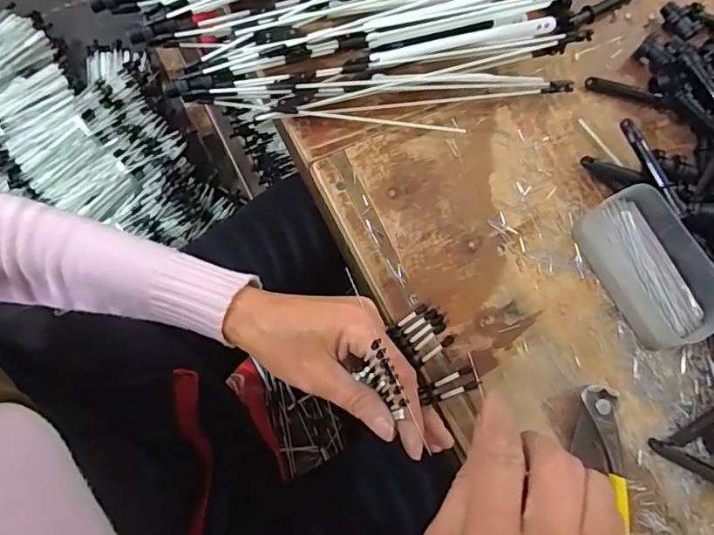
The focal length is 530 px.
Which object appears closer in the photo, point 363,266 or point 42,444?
point 42,444

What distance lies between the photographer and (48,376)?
1.445 feet

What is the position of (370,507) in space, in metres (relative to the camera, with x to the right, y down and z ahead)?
(0.012, 0.203, 0.445)

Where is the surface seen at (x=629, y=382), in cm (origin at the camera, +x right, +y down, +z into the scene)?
(20.4, 8.6, 39.6)

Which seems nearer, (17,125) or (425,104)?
(425,104)

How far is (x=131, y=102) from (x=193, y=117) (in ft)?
0.719

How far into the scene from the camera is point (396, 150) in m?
0.427

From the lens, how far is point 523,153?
0.438m

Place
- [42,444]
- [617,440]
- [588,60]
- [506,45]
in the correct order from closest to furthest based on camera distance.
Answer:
[42,444] → [617,440] → [506,45] → [588,60]

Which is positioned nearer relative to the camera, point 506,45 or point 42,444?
point 42,444

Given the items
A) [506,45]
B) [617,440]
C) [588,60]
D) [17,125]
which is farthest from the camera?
[17,125]

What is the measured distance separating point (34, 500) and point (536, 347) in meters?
0.328

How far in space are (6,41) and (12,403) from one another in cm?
109.0

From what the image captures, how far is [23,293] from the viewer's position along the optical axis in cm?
37.3

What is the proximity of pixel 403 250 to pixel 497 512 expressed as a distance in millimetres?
227

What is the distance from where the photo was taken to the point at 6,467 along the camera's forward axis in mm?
243

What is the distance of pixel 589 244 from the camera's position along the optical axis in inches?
16.39

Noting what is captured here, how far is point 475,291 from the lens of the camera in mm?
404

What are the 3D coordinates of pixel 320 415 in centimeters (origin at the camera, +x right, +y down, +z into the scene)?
(-7.3, 29.3, 104.7)

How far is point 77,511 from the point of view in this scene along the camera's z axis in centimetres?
26.9

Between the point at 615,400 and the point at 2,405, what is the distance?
1.269 ft

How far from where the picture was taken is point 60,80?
3.315ft

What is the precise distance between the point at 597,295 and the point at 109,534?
14.51 inches
